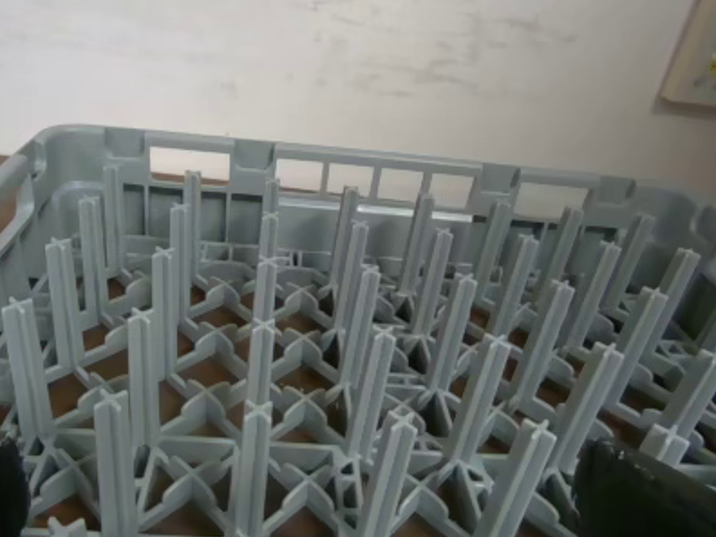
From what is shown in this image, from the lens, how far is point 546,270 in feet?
1.555

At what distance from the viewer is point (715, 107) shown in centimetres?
60.0

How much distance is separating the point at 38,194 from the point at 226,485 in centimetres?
23.5

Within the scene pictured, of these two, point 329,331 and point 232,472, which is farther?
point 329,331

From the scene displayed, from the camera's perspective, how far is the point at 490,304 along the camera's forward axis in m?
0.463

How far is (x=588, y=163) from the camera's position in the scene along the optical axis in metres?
0.629

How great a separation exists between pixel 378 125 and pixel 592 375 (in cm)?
37.6

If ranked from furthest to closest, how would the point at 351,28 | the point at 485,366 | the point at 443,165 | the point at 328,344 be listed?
the point at 351,28 → the point at 443,165 → the point at 328,344 → the point at 485,366

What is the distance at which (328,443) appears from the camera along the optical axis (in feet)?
1.013

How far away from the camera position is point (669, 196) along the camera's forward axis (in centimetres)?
49.0

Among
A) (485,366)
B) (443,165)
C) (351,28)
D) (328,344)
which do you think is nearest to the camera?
(485,366)

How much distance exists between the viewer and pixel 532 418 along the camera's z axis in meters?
0.358

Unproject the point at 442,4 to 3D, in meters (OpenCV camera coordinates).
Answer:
(0.077, -0.244, 0.543)

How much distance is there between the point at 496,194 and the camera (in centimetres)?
47.7

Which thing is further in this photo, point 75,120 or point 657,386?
point 75,120

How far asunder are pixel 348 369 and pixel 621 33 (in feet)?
1.424

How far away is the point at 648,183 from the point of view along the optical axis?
1.619ft

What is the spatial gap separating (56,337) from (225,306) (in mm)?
121

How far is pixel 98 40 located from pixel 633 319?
513mm

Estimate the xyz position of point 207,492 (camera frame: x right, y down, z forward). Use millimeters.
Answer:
(-69, 102, 263)

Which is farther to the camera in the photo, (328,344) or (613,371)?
(328,344)

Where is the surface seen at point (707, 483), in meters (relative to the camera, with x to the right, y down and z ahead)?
(0.183, 0.113, 0.329)

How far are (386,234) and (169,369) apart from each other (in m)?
0.209
